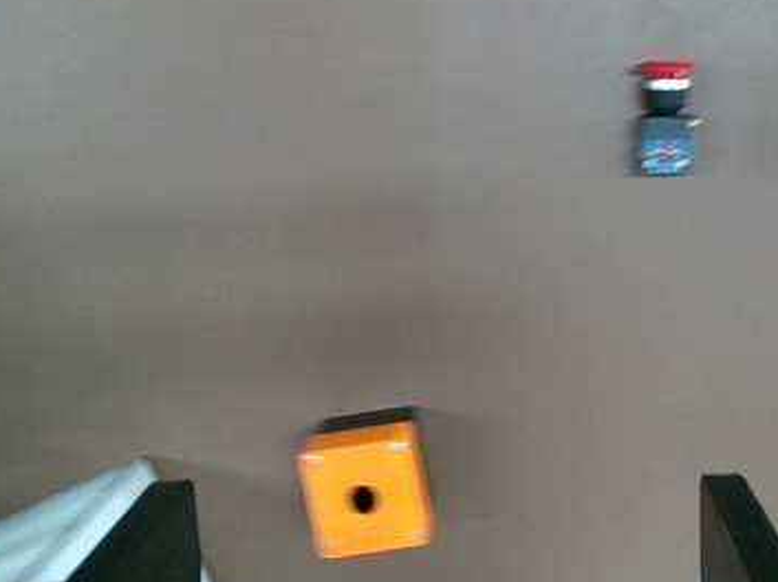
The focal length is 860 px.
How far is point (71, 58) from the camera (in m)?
0.612
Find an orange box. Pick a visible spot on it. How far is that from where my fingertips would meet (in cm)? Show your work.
Where the fingertips would meet: pixel (449, 492), depth ≈ 16.4 cm
Orange box: pixel (360, 464), depth ≈ 57.9 cm
Ahead = object depth − fingertip depth = 57.9 − 16.4 = 41.5 cm
Right of the fingertips ≈ -8.8 cm
Down from the fingertips ≈ 13.2 cm
Total distance = √(ahead² + right² + down²) = √(41.5² + (-8.8)² + 13.2²) = 44.4 cm
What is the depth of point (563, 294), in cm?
62.4
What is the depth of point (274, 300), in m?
0.630
